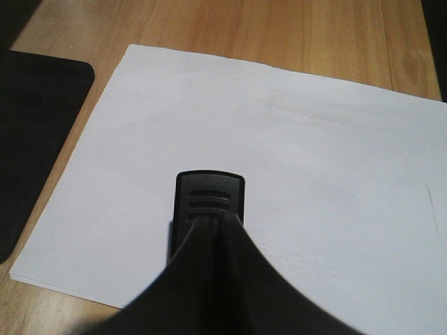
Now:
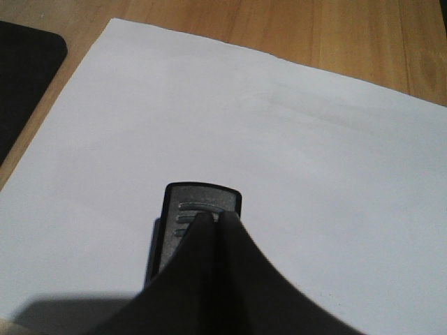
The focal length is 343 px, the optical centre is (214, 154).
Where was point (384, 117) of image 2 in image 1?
[369, 111]
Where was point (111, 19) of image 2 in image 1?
[129, 46]
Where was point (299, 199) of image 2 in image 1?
[296, 186]
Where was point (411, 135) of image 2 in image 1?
[393, 125]
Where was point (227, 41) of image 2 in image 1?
[228, 56]
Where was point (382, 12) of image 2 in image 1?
[366, 17]
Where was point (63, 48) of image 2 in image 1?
[92, 74]
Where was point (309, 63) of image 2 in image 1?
[302, 69]
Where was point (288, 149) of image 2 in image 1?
[285, 144]
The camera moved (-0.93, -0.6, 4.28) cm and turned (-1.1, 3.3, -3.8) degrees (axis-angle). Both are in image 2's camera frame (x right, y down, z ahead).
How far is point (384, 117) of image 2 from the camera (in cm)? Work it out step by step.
Match in image 1: (369, 111)
Lens distortion: small
Without the rotation = (369, 111) rotated by (1.1, -3.3, 3.8) degrees = (349, 115)
Shift in x = 349 - 384 = -35 px
Pixels from centre = 349 - 214 = 135 px
Depth = (focal length * move right - pixels from centre * move ahead) / shift = (343 * (-0.93) - 135 * 4.28) / (-35) = (-318.99 - 577.8) / (-35) = -896.79 / (-35) = 25.6 cm
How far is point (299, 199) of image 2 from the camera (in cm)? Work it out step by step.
Match in image 1: (296, 186)
Lens distortion: small
Without the rotation = (296, 186) rotated by (1.1, -3.3, 3.8) degrees = (273, 184)
Shift in x = 273 - 299 = -26 px
Pixels from centre = 273 - 214 = 59 px
Depth = (focal length * move right - pixels from centre * move ahead) / shift = (343 * (-0.93) - 59 * 4.28) / (-26) = (-318.99 - 252.52) / (-26) = -571.51 / (-26) = 22.0 cm
